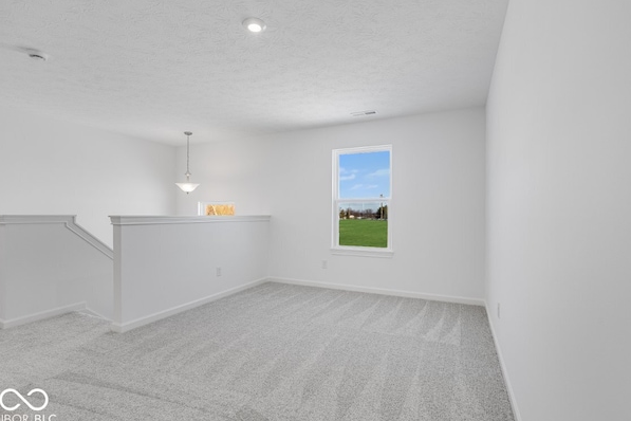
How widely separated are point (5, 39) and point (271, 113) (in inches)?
104

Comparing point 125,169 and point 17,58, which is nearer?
point 17,58

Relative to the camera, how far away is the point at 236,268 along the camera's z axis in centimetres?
467

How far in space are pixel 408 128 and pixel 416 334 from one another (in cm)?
278

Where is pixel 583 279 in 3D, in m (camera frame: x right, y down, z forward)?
(0.75, 0.19, 0.88)

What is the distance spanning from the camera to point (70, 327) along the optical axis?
3141 millimetres

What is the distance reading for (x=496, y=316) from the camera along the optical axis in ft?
9.14

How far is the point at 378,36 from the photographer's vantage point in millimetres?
2483

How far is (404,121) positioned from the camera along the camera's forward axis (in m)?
4.48

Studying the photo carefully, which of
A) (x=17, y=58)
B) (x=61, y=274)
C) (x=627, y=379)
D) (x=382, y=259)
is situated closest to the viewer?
(x=627, y=379)

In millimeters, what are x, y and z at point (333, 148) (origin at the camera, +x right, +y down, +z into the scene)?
(281, -973, 4923)

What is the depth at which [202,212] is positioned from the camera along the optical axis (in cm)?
629

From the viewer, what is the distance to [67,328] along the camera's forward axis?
3.11 m

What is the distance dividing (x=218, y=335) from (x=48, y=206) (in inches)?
142

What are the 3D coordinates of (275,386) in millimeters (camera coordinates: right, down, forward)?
(-275, 1201, 2113)

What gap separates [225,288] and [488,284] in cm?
337

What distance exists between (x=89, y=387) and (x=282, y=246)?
135 inches

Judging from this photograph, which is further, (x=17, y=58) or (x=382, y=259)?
(x=382, y=259)

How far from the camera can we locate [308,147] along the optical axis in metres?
5.13

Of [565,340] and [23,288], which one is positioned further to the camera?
[23,288]

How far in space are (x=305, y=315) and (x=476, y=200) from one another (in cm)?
260

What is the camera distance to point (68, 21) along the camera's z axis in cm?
227

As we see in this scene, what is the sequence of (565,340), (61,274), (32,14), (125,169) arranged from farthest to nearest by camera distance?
(125,169)
(61,274)
(32,14)
(565,340)
